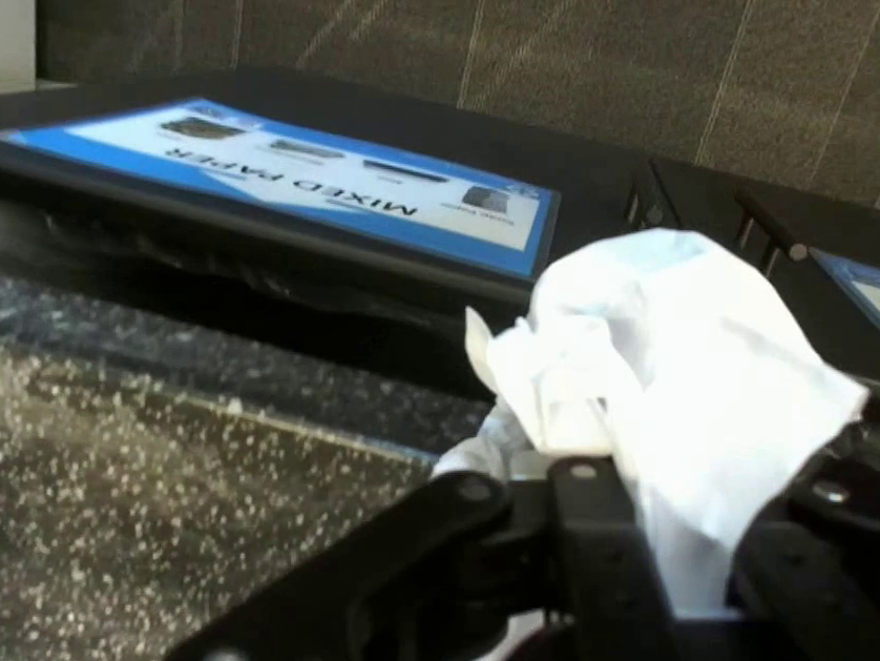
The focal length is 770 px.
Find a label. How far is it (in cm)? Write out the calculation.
Location: (425, 203)
Edge pixels: (95, 118), (543, 234)
Size in the image = sqrt((543 - 95)^2 + (234 - 118)^2) = 463 px
Real size: about 28.1 cm
Distance = focal length * real size / size in the image = 770 * 28.1 / 463 = 46.7 cm
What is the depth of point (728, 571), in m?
0.10
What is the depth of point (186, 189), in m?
0.38
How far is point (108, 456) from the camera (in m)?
0.20
